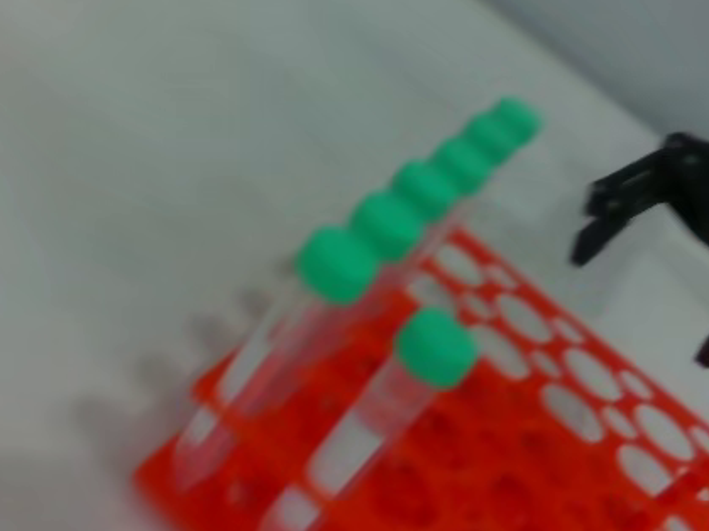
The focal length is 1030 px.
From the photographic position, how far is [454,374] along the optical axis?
276 millimetres

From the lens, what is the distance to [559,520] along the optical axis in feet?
1.184

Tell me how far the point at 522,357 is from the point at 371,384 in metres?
0.152

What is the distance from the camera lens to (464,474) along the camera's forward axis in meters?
0.350

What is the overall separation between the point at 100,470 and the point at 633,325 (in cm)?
37.9

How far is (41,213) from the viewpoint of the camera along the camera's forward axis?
1.342 ft

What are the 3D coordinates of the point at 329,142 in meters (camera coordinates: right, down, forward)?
(-0.014, -0.069, 0.582)

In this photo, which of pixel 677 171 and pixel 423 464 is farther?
pixel 677 171

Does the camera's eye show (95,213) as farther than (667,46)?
No

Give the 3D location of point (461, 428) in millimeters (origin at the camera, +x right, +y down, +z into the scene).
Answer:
(37, 57, 365)

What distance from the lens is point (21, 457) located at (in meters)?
0.322

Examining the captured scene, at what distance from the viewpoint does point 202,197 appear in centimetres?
47.9

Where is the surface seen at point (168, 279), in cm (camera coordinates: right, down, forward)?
(-7.7, 0.6, 42.3)

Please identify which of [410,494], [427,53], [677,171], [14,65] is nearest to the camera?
[410,494]

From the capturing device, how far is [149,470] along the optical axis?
334 millimetres

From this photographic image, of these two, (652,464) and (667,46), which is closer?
(652,464)

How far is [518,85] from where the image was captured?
2.681 ft

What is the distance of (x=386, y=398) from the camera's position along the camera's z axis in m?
0.286

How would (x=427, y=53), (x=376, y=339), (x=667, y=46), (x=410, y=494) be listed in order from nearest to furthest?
(x=410, y=494) < (x=376, y=339) < (x=427, y=53) < (x=667, y=46)

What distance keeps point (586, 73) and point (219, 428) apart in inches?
27.01

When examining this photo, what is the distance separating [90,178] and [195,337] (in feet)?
0.301

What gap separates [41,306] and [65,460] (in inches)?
2.67

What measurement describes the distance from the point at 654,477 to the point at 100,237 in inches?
10.29
